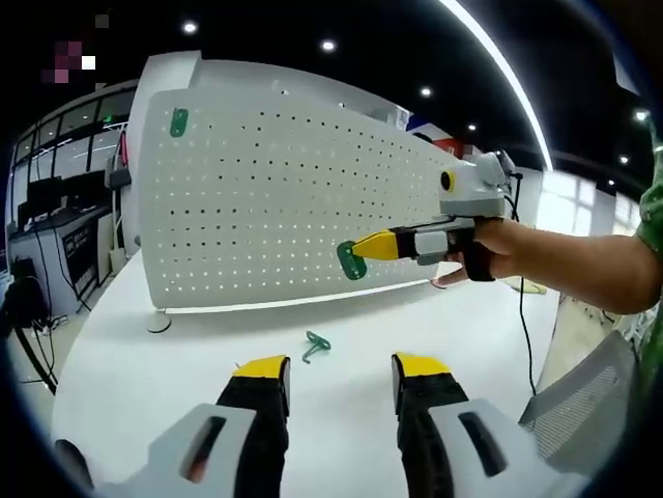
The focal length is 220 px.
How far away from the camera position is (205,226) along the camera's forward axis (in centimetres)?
29.2

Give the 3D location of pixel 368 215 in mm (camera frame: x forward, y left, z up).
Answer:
(427, -62, 77)

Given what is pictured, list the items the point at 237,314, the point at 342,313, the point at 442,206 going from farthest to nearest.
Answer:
1. the point at 342,313
2. the point at 237,314
3. the point at 442,206

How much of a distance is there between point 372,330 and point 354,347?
58mm

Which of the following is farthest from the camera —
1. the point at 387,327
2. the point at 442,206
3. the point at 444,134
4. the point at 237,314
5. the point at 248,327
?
the point at 444,134

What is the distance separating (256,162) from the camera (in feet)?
0.976

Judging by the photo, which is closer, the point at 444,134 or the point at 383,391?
the point at 383,391

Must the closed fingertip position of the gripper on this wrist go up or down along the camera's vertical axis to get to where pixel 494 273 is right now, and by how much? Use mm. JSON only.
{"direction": "up", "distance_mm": 27}

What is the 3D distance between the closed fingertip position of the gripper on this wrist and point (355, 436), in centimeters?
15.2

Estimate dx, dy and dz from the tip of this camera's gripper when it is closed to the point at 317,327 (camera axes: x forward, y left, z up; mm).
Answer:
(234, 31, -74)

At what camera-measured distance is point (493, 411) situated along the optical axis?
0.141 feet

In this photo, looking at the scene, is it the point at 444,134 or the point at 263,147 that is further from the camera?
the point at 444,134

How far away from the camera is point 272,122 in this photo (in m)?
0.284

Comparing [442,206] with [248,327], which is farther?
[248,327]

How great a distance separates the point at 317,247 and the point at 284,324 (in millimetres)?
149

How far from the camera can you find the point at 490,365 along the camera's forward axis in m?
0.274

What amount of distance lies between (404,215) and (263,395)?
0.466 m

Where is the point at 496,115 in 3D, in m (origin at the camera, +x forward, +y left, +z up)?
(2.536, -2.867, 2.480)

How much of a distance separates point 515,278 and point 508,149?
4.977 meters

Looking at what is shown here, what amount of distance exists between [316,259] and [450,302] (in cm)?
35.6

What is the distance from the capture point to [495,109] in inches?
93.26

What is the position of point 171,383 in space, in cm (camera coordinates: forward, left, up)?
(17.6, 20.5, -16.0)

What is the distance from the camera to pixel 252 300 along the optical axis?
37.1 cm

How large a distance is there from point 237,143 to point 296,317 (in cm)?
30.4

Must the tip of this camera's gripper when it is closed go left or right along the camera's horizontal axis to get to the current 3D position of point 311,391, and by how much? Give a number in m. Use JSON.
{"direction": "left", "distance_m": 0.029}

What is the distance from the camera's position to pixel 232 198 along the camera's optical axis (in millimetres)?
299

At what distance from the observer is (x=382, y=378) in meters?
0.261
